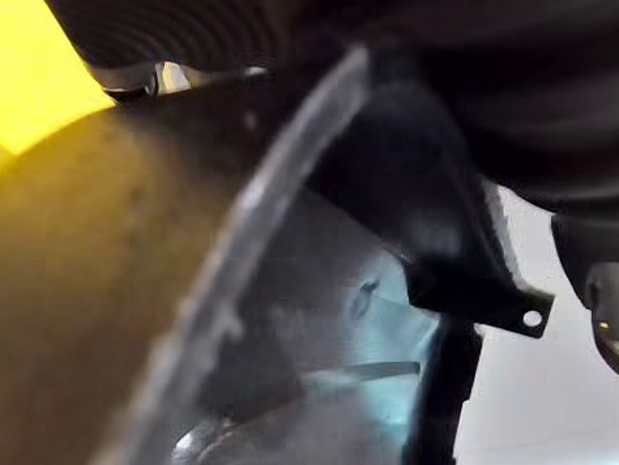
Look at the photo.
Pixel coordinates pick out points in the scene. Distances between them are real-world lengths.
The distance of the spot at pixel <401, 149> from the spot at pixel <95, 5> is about 6.1 centimeters.
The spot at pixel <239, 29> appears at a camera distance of 7.1 centimeters.
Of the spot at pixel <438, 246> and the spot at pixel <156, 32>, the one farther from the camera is the spot at pixel <438, 246>.
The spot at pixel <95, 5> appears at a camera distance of 7.1 centimeters.
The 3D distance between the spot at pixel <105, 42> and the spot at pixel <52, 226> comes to 3.9 centimeters.
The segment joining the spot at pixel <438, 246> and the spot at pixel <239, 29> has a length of 7.7 centimeters.
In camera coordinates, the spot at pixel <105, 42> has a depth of 8.1 centimeters.
